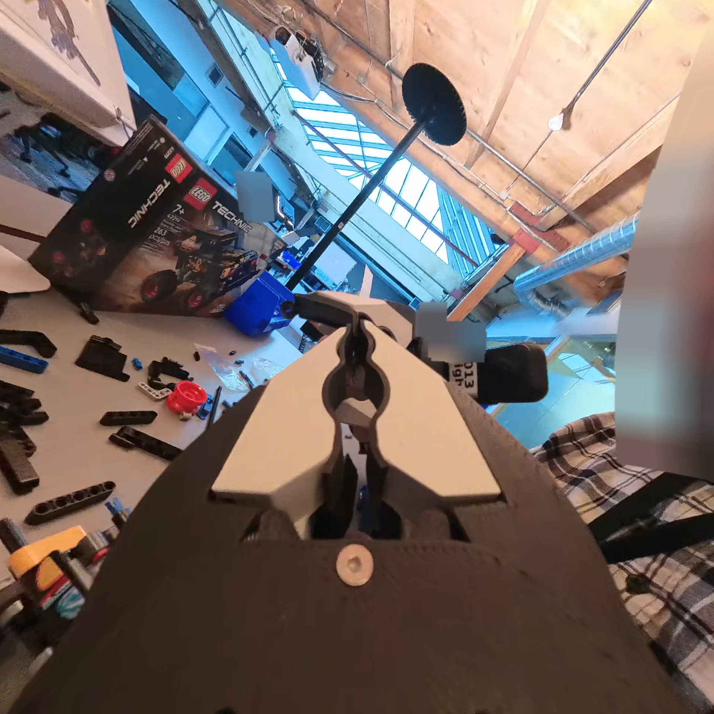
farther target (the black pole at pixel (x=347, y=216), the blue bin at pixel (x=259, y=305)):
black pole
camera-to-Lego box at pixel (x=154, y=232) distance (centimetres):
30.2
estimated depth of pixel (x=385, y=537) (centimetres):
32.9
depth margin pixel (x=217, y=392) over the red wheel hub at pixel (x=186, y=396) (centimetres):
5.7
